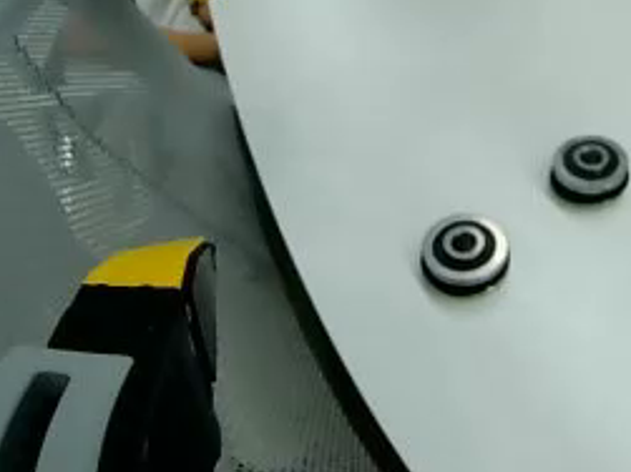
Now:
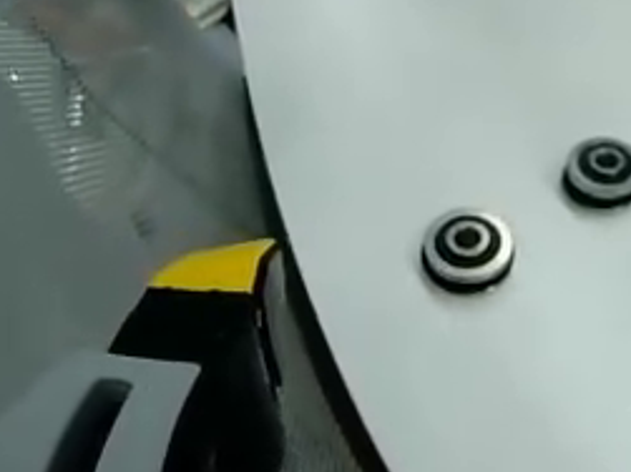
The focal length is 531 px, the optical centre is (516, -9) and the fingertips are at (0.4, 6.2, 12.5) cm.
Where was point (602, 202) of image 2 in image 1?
[589, 197]
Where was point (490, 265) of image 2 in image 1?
[487, 267]
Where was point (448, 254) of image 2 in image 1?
[447, 259]
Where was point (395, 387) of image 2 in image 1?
[409, 391]
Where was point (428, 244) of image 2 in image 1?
[426, 251]
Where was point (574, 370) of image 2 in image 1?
[578, 360]
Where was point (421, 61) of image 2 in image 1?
[404, 76]
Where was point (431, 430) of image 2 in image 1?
[447, 430]
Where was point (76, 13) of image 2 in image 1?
[70, 55]
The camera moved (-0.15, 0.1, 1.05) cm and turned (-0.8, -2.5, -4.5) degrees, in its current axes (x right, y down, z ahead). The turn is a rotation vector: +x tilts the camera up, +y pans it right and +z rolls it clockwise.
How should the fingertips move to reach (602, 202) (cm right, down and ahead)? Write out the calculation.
In image 1: (589, 197)
Lens distortion: too large to triangulate
Depth by eye ≈ 25.6 cm
Right of the camera ≈ 4.4 cm
Down from the camera ≈ 10.8 cm
Offset = (right, down, depth) - fingertips = (4.4, 10.8, 25.6) - (0.4, 6.2, 12.5) = (4.0, 4.6, 13.1) cm
Between the fingers? no
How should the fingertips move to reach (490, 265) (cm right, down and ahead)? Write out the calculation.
In image 1: (487, 267)
Lens distortion: noticeable, but triangulation still works here
Corrected for the turn = (487, 267) rotated by (0.8, 2.5, 4.5) degrees = (489, 255)
Shift in y = 255 - 265 = -10 px
Pixels from centre = 255 - (-9) = 264 px
Depth = (focal length × move down - pixels from centre × move ahead) / shift = (531 × 0.1 - 264 × 1.05) / (-10) = (53.1 - 277.2) / (-10) = -224.1 / (-10) = 22.4 cm
Right of the camera ≈ -1.2 cm
Down from the camera ≈ 12.8 cm
Offset = (right, down, depth) - fingertips = (-1.2, 12.8, 22.4) - (0.4, 6.2, 12.5) = (-1.6, 6.6, 9.9) cm
Between the fingers? no
